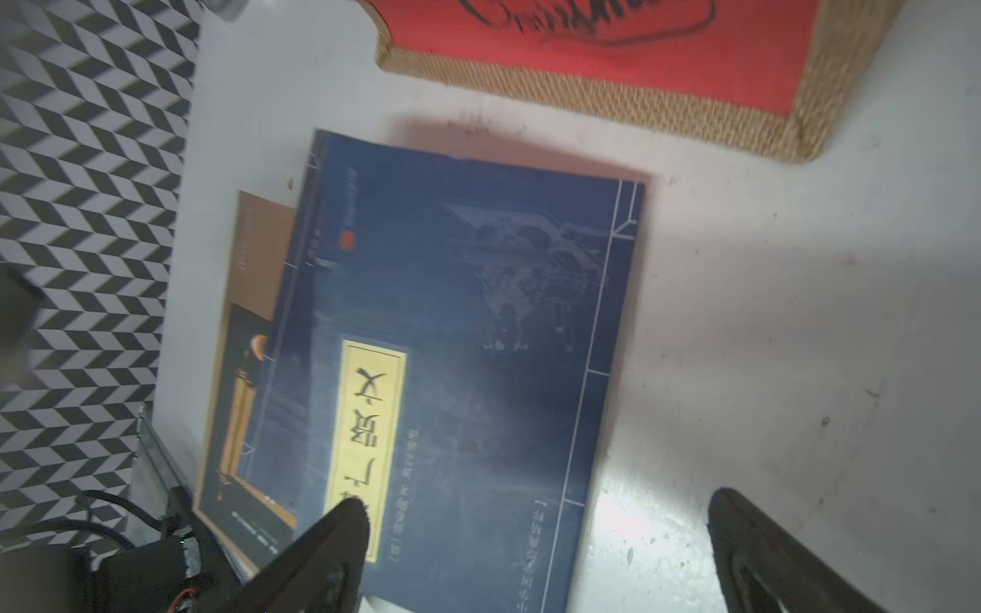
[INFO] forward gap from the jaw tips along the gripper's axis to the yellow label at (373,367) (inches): 2.4
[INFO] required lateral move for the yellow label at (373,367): left
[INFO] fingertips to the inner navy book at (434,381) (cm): 6.1
